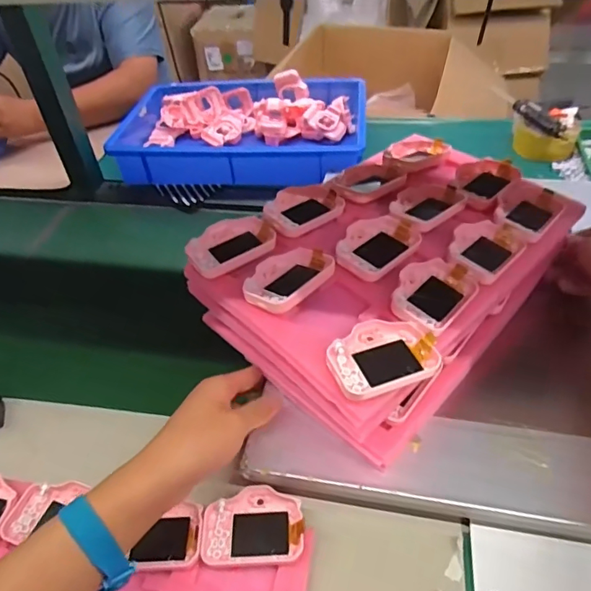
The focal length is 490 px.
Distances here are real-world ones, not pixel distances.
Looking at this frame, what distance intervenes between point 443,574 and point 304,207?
369mm

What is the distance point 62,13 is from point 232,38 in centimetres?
128.2

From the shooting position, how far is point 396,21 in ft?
7.103

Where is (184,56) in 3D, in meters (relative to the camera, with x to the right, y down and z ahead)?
(-0.524, -1.129, 2.309)

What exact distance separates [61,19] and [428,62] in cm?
102.6

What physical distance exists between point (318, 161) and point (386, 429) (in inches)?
19.62

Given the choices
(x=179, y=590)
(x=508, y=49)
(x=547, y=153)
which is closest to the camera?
(x=179, y=590)

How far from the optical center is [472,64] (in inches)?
50.31

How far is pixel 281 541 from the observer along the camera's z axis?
41.1cm

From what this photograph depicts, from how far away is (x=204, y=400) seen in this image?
0.403 m

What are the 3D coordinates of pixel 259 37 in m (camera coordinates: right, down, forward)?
(-0.155, -1.100, 2.088)

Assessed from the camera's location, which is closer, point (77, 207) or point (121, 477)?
point (121, 477)

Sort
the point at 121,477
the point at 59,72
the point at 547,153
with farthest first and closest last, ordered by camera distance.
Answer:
the point at 547,153 → the point at 59,72 → the point at 121,477

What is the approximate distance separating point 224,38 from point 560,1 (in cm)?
134.7

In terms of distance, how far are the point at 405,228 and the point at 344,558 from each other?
0.303 metres

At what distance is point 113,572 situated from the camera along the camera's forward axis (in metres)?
0.335

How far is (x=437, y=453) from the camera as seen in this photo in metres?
0.429

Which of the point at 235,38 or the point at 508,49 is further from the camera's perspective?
the point at 235,38

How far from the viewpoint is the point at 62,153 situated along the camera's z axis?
816 mm

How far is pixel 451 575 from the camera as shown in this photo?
396 mm

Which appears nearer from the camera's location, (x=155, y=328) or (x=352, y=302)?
(x=352, y=302)

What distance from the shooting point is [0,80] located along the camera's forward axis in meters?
1.152

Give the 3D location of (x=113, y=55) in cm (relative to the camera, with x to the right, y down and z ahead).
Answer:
(-39.0, -51.5, 105.2)
